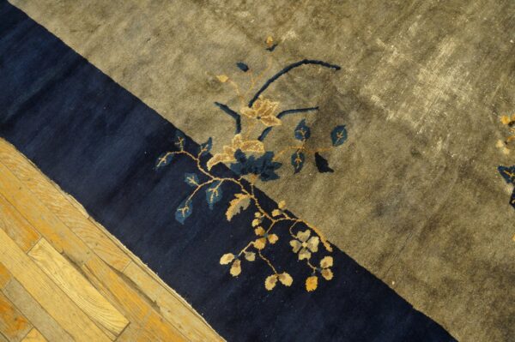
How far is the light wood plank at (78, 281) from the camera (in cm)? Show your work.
Endpoints: (34, 245), (122, 331)
Actual span ≈ 33.3 cm
Span in the image = √((122 − 34)² + (331 − 245)²) = 123 px
Focal length ≈ 390 px
Distance from the camera = focal length × actual span ÷ span in the image = 390 × 33.3 ÷ 123 = 105.6 cm
